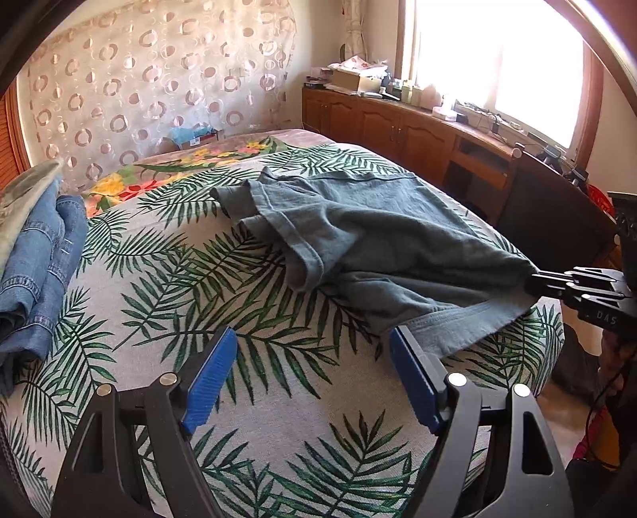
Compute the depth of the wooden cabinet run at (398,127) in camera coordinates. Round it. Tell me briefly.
Roughly 49 in.
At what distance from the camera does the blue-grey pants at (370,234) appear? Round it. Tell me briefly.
Estimated at 8 in.
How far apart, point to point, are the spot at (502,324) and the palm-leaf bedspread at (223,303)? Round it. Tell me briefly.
roughly 9 in
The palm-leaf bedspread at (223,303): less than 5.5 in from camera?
Nope.
